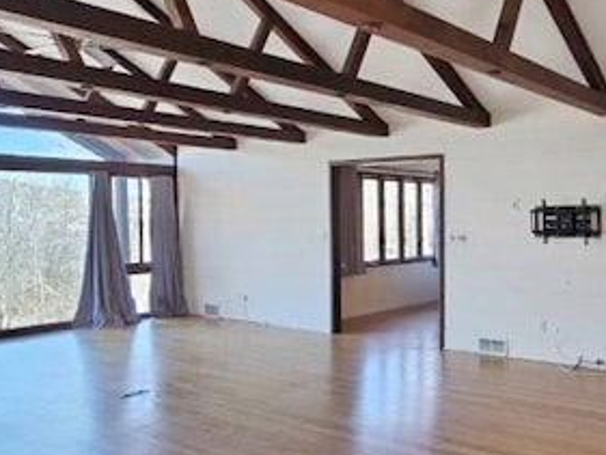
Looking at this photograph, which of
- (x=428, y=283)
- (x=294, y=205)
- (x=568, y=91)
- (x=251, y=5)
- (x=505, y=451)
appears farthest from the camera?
(x=428, y=283)

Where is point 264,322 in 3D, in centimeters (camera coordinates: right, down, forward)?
(-48, 137, 959)

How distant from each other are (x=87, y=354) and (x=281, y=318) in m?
2.52

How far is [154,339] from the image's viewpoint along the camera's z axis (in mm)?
8740

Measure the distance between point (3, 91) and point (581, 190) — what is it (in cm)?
567

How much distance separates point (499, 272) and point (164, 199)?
5753 mm

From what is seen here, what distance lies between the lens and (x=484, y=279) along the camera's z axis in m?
7.00

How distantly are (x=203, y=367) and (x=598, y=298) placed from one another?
406cm

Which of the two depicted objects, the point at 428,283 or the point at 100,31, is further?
the point at 428,283

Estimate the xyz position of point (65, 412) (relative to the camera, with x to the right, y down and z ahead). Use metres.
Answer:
(-1.80, 1.47, 5.58)

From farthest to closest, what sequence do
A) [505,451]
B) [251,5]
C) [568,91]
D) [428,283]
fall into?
[428,283], [251,5], [568,91], [505,451]

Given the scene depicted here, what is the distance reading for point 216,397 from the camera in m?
5.70

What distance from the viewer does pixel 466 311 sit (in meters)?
7.18

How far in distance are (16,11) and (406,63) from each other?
12.5 feet

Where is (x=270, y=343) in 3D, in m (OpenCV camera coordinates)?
(-0.33, 1.42, 8.07)

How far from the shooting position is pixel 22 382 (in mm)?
6751

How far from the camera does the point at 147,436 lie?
189 inches

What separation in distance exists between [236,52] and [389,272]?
608 centimetres

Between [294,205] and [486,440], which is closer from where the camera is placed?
[486,440]

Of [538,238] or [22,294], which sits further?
[22,294]

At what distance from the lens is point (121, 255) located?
10.2m

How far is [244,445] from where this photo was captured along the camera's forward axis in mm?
4447

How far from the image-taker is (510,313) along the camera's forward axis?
266 inches
